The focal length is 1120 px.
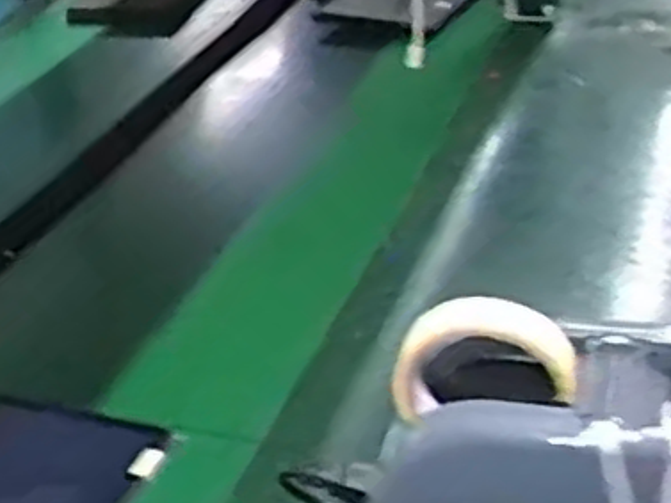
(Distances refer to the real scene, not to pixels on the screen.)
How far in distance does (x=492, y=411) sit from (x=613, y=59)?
2.692 ft

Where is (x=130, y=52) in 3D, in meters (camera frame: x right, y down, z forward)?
(-0.278, -0.271, 1.542)

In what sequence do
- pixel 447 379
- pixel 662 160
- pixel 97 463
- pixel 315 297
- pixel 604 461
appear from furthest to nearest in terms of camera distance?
pixel 315 297, pixel 662 160, pixel 97 463, pixel 447 379, pixel 604 461

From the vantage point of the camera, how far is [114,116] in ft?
5.305

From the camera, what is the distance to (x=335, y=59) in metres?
1.454

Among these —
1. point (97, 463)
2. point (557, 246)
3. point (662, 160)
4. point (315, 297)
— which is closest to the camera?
point (97, 463)

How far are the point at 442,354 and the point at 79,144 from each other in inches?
46.99

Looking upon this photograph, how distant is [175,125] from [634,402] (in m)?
1.142

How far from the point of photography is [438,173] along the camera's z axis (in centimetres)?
100.0

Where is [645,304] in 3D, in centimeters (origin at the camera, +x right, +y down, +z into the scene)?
(24.8, 4.3, 89.8)

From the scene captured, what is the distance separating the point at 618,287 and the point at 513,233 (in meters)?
0.120

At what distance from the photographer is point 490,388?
599mm

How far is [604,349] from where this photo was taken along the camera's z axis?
1.924ft

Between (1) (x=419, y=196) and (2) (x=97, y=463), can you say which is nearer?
(2) (x=97, y=463)

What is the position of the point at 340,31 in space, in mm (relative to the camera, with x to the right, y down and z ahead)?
(7, -275, 1420)

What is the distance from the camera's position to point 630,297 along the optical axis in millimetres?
898

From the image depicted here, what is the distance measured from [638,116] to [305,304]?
0.432 metres

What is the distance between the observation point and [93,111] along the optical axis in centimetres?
163.9

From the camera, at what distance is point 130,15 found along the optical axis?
1503 millimetres

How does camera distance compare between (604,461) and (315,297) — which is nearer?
(604,461)

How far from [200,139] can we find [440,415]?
3.699 ft

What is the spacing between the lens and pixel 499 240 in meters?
0.992

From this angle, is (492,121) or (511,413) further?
(492,121)
